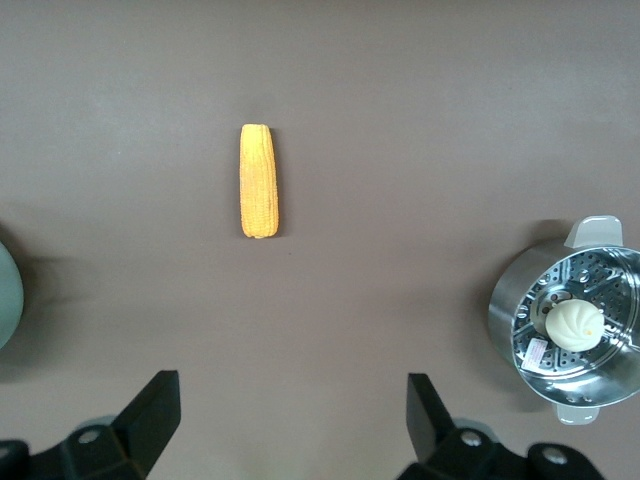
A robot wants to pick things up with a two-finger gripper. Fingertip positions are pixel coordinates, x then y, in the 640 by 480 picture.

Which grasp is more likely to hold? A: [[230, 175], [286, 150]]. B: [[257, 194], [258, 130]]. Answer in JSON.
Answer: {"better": "A", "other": "too_narrow"}

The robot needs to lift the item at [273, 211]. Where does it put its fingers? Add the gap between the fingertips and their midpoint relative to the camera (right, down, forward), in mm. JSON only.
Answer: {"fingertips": [[235, 181], [284, 181]], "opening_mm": 68, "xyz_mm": [-88, -84, 544]}

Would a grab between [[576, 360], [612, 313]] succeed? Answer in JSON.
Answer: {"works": false, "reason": "slips"}

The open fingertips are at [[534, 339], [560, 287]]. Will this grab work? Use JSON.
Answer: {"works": false, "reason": "slips"}

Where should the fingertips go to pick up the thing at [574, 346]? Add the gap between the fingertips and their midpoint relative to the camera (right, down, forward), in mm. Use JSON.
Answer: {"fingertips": [[552, 345], [588, 298]], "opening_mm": 90, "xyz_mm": [379, 124, 587]}

